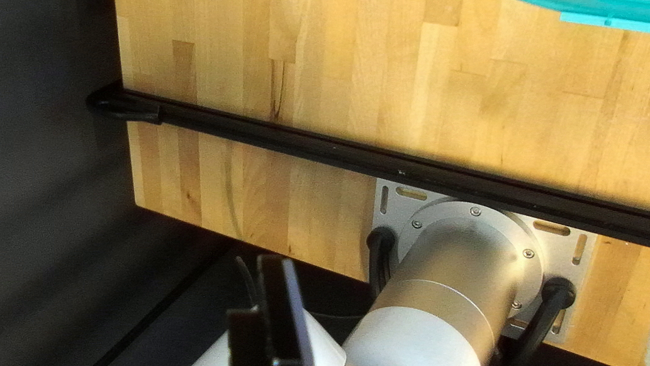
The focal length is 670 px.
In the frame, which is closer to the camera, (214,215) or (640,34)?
(640,34)

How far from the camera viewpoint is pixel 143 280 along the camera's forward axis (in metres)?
1.067

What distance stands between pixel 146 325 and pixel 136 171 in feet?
1.276

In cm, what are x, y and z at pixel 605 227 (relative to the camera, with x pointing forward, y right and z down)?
(56.4, 21.8, 3.7)

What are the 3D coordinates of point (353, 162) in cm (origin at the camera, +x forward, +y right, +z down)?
(63.0, 2.5, -1.8)

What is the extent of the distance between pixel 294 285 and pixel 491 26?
18.32 inches

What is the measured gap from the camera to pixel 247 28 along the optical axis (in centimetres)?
63.6

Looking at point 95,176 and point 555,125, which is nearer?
point 555,125

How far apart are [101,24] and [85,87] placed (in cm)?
8.9

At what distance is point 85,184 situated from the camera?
2.929 feet

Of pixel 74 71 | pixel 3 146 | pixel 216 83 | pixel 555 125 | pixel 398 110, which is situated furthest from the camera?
pixel 74 71

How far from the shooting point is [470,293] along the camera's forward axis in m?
0.497

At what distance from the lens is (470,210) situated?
0.589 meters

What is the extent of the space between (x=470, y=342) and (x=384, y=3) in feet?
0.932

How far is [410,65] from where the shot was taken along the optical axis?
58.5cm

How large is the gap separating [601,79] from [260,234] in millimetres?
376

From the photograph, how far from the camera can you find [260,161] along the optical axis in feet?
2.296

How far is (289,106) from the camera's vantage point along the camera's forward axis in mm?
655

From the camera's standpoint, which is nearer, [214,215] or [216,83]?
[216,83]

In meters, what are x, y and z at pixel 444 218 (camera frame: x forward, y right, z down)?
(0.594, 0.101, 0.032)

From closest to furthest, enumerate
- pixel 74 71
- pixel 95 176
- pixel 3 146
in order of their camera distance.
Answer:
pixel 3 146 → pixel 74 71 → pixel 95 176

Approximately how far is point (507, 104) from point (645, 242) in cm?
14.9

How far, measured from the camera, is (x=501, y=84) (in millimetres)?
562
